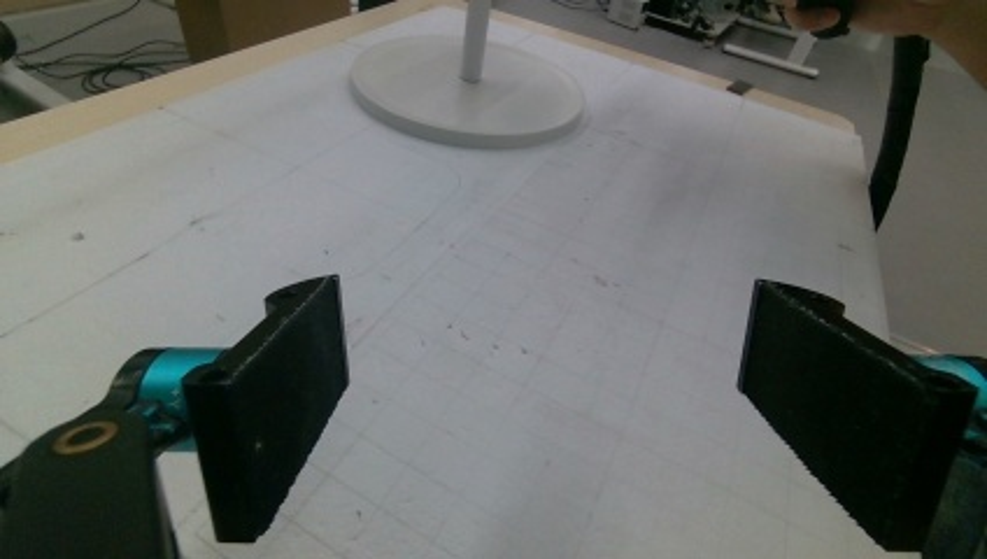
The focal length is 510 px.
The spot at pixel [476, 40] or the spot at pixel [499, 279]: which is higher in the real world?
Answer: The spot at pixel [476, 40].
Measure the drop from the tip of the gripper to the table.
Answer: About 0.112 m.
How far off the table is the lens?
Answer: About 0.193 m.
